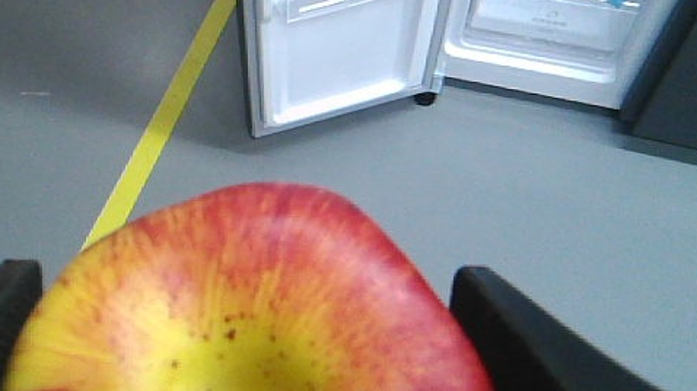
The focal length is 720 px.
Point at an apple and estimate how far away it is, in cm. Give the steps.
Position in the image: (244, 352)
Endpoints: (16, 346), (471, 346)
Span in the image = 471 − 16 = 455 px
Physical span ≈ 6.1 cm
Depth = focal length × physical span ÷ span in the image = 720 × 6.1 ÷ 455 = 9.7 cm
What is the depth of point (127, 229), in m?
0.11
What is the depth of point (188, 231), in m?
0.10
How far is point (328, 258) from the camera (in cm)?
10.1
